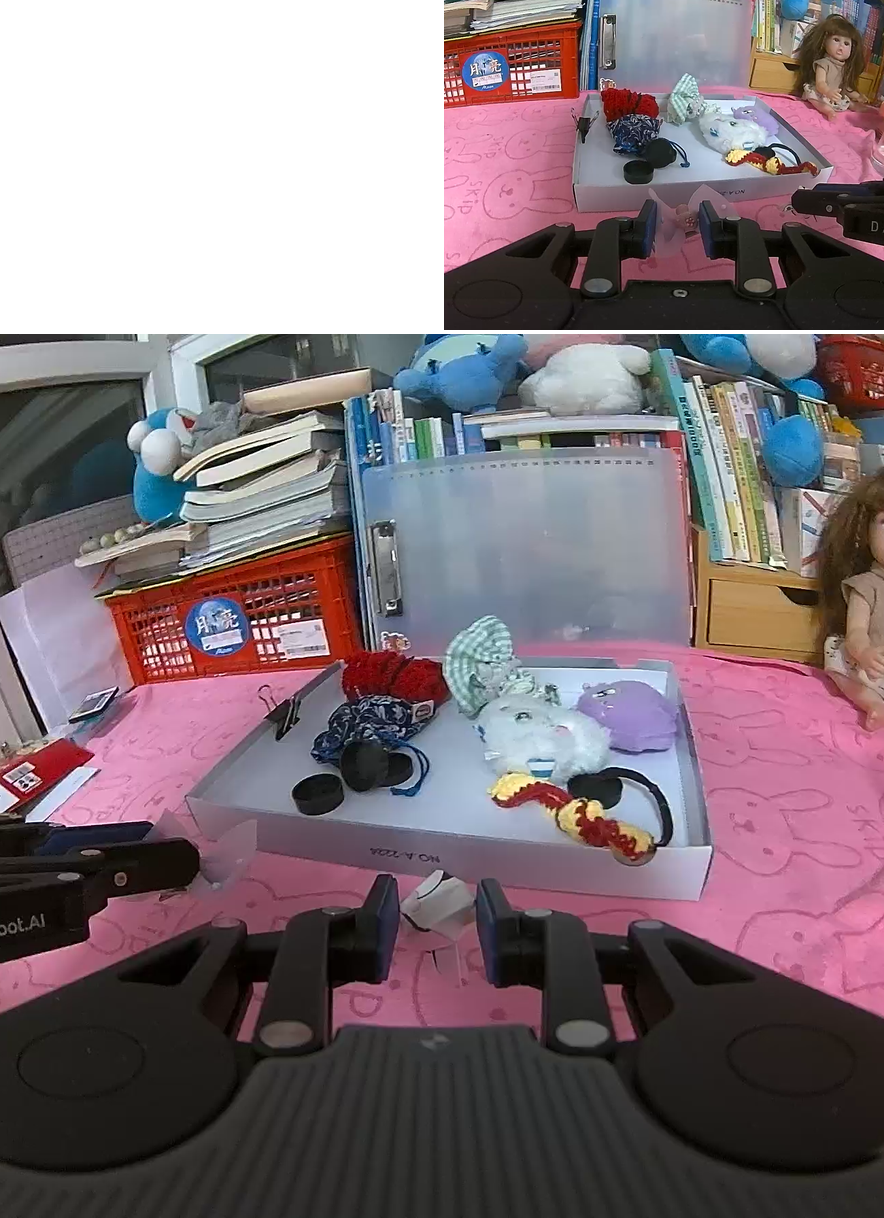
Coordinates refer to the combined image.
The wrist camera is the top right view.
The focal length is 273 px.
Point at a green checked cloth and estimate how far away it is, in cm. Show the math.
Pixel: (685, 98)
Opposite edges: (667, 121), (699, 94)
Apparent span = √((699 − 667)² + (121 − 94)²) = 42 px
True span ≈ 6.6 cm
Depth = focal length × true span / apparent span = 273 × 6.6 / 42 = 42.9 cm
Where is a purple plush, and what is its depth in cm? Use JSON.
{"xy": [756, 118], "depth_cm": 40.3}
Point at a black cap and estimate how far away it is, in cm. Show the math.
Pixel: (638, 172)
Opposite edges: (623, 172), (653, 172)
Apparent span = 653 − 623 = 30 px
True span ≈ 3.4 cm
Depth = focal length × true span / apparent span = 273 × 3.4 / 30 = 30.9 cm
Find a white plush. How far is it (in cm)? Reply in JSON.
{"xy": [732, 132], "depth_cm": 34.5}
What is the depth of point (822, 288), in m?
0.053
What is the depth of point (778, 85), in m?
0.638
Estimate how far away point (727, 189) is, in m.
0.269
